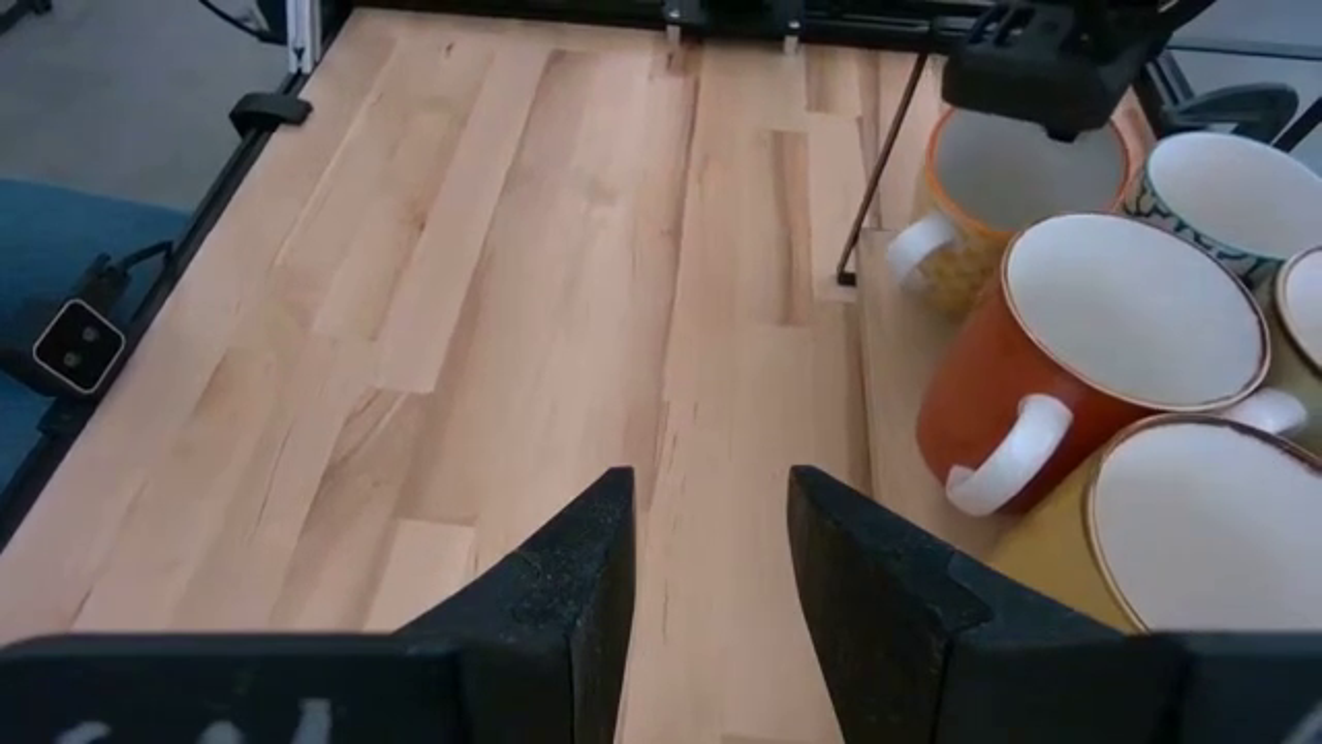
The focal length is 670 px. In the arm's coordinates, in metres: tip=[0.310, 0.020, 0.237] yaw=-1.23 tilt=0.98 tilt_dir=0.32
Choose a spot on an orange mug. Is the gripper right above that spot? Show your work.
Orange mug: at (1112, 333)
Where the gripper would land: (665, 724)
Offset right in the image ≈ 0.156 m
Offset up in the image ≈ 0.104 m
Image right, in the arm's axes = (cos(yaw), sin(yaw)) = (cos(-1.23), sin(-1.23)) = (0.334, -0.942)
Image up, in the arm's axes = (-sin(yaw), cos(yaw)) = (0.942, 0.334)
Move = offset right * image right + offset up * image up = 0.156 * (0.334, -0.942) + 0.104 * (0.942, 0.334) = (0.150, -0.112) m
Goal = tip + move = (0.310, 0.020) + (0.150, -0.112) = (0.460, -0.092) m
Length of the move = sqrt(0.150^2 + (-0.112)^2) = 0.187 m
Lined up (within 0.02 m)? 0.187 >= 0.02, so no
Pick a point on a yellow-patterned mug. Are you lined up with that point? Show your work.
Yellow-patterned mug: at (1006, 176)
Where the gripper would land: (665, 724)
Offset right in the image ≈ 0.175 m
Offset up in the image ≈ 0.238 m
Image right, in the arm's axes = (cos(yaw), sin(yaw)) = (cos(-1.23), sin(-1.23)) = (0.334, -0.942)
Image up, in the arm's axes = (-sin(yaw), cos(yaw)) = (0.942, 0.334)
Move = offset right * image right + offset up * image up = 0.175 * (0.334, -0.942) + 0.238 * (0.942, 0.334) = (0.283, -0.085) m
Goal = tip + move = (0.310, 0.020) + (0.283, -0.085) = (0.593, -0.065) m
Length of the move = sqrt(0.283^2 + (-0.085)^2) = 0.295 m
Lined up (within 0.02 m)? 0.295 >= 0.02, so no
